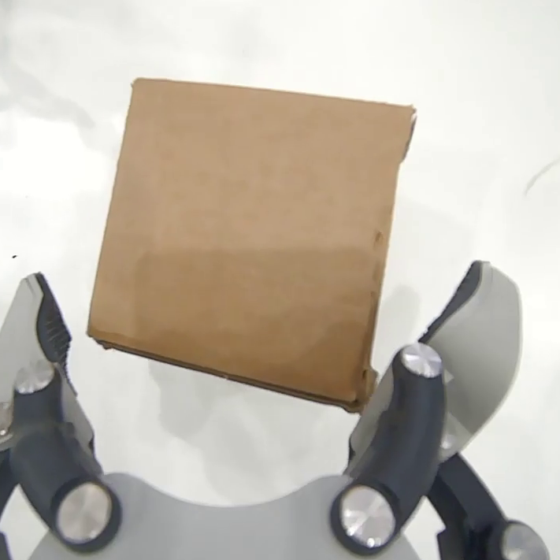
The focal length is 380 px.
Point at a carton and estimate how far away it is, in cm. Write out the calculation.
Location: (249, 242)
Endpoints: (227, 378), (272, 90)
Apparent size = sqrt((272 - 227)^2 + (378 - 90)^2) = 291 px
True size ≈ 7.9 cm
Distance from the camera = focal length * true size / apparent size = 380 * 7.9 / 291 = 10.3 cm
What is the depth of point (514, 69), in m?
0.17
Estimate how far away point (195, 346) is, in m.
0.10
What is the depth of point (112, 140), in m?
0.20
